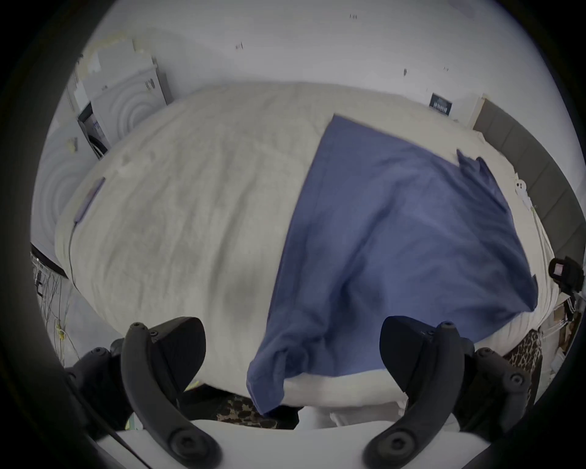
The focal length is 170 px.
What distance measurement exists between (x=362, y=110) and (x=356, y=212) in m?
0.428

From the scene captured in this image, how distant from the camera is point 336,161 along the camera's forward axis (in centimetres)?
26.2

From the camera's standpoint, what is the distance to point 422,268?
0.560ft

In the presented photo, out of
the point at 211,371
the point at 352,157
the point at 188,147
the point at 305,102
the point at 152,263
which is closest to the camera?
the point at 211,371

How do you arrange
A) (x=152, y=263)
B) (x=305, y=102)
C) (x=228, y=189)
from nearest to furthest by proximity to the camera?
(x=152, y=263) < (x=228, y=189) < (x=305, y=102)

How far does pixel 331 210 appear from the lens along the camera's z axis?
0.684 ft

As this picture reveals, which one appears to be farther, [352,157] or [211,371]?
[352,157]

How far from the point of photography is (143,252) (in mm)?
180

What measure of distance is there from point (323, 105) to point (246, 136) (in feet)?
0.920

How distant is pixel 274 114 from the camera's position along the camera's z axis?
0.363 meters

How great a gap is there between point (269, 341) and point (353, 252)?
0.124m

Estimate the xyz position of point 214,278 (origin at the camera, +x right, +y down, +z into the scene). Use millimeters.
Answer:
(-84, 46, 169)

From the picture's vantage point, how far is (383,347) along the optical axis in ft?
0.245

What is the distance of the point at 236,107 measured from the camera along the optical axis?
415mm

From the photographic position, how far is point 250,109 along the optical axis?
1.283 ft

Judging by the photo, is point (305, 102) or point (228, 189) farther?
point (305, 102)

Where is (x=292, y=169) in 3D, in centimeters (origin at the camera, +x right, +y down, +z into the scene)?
(-0.1, -9.8, 24.9)

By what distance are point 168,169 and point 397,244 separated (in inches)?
16.04

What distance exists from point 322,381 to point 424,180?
1.076 feet

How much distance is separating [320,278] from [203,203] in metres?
0.183

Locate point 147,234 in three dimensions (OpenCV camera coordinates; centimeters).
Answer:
(-21.4, -0.1, 19.5)

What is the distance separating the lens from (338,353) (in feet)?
0.441
